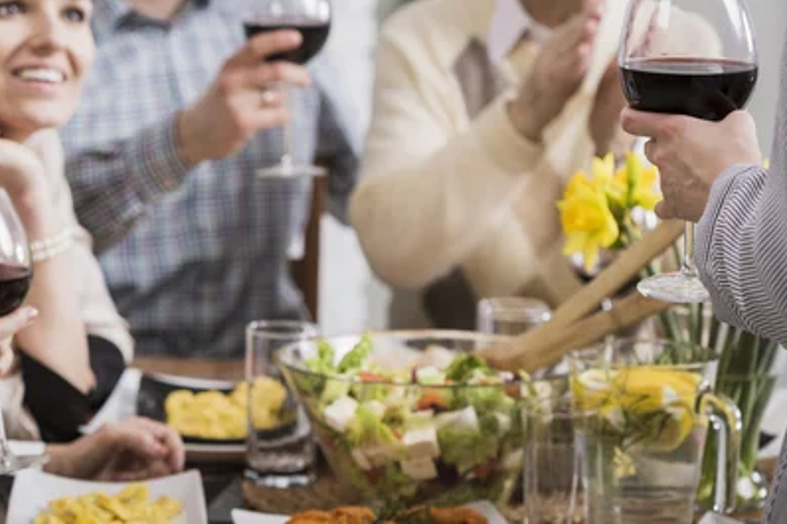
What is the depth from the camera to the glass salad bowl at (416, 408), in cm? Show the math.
Edges: (289, 383), (523, 385)
Actual size across the view ≈ 18.2 cm
Size in pixels = √((523 − 289)² + (385 − 383)²) = 234 px
Focal length ≈ 2560 px
Distance = focal length × actual size / size in pixels = 2560 × 18.2 / 234 = 199.1 cm
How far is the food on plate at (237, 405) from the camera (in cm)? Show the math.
Edges: (166, 421), (292, 400)
Actual size across the view ≈ 11.2 cm
Size in pixels = √((292 − 166)² + (421 − 400)²) = 128 px
Distance = focal length × actual size / size in pixels = 2560 × 11.2 / 128 = 224.0 cm
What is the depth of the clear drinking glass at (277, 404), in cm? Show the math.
Edges: (282, 320), (280, 488)
Actual size across the view ≈ 13.8 cm
Size in pixels = √((282 − 280)² + (488 − 320)²) = 168 px
Distance = focal length × actual size / size in pixels = 2560 × 13.8 / 168 = 210.3 cm
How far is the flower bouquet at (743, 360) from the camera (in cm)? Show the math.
Edges: (591, 163), (762, 505)
Actual size across the view ≈ 31.8 cm
Size in pixels = √((762 − 591)² + (505 − 163)²) = 382 px
Distance = focal length × actual size / size in pixels = 2560 × 31.8 / 382 = 213.1 cm
